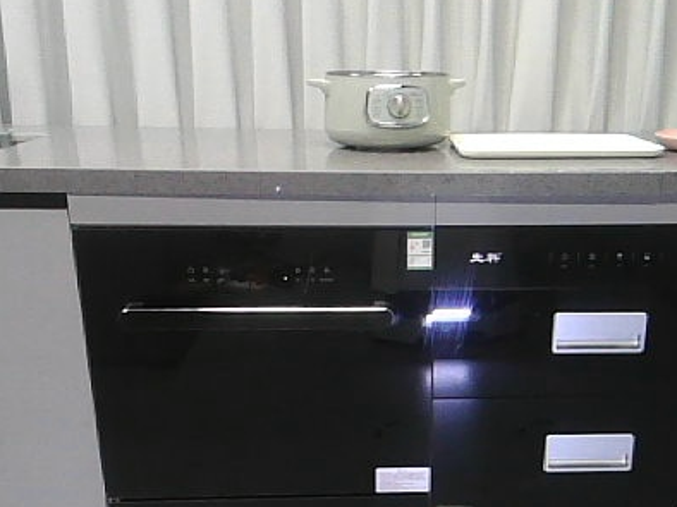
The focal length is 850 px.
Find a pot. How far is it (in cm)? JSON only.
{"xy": [377, 107], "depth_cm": 153.6}
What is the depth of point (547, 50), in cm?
190.9
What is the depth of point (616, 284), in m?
1.47
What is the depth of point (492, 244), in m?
1.43
